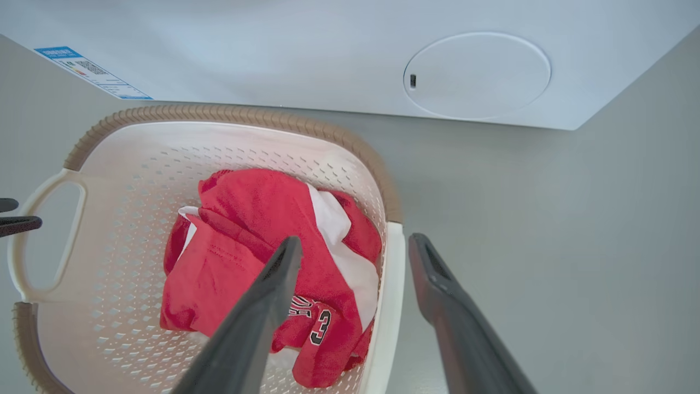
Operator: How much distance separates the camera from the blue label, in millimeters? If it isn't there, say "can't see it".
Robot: 307
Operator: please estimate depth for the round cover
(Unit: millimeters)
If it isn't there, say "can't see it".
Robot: 191
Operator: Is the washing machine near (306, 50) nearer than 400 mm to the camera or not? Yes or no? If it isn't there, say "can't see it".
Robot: Yes.
